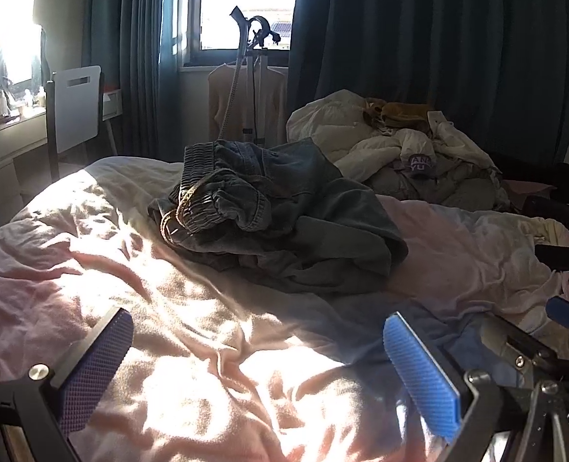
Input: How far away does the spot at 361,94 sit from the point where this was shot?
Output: It's roughly 133.6 cm from the lens.
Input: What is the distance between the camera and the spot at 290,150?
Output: Estimated at 54.0 cm.
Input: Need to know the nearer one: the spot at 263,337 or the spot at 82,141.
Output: It looks like the spot at 263,337 is nearer.
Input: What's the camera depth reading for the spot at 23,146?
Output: Approximately 84.5 cm.
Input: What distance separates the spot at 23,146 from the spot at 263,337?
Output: It's about 126.0 cm.
